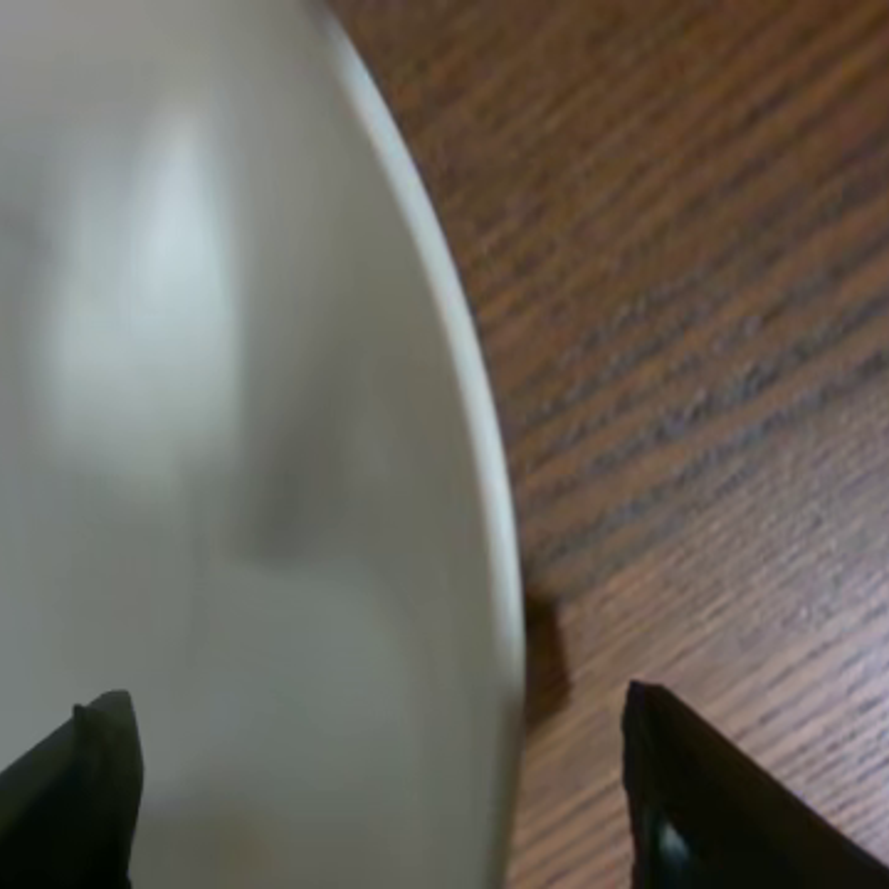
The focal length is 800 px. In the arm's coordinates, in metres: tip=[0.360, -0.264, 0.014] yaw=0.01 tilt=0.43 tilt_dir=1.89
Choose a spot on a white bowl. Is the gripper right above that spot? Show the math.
White bowl: at (40, 433)
Where the gripper would land: (379, 682)
Gap right in the image ≈ -0.052 m
Gap up in the image ≈ 0.036 m
Image right, in the arm's axes = (cos(yaw), sin(yaw)) = (cos(0.01), sin(0.01)) = (1.000, 0.010)
Image up, in the arm's axes = (-sin(yaw), cos(yaw)) = (-0.010, 1.000)
Move = gap right × image right + gap up × image up = -0.052 × (1.000, 0.010) + 0.036 × (-0.010, 1.000) = (-0.052, 0.035) m
Target = tip + move = (0.360, -0.264) + (-0.052, 0.035) = (0.308, -0.229) m
Length of the move = √((-0.052)² + 0.035²) = 0.063 m
Lined up (within 0.02 m)? 0.063 ≥ 0.02, so no
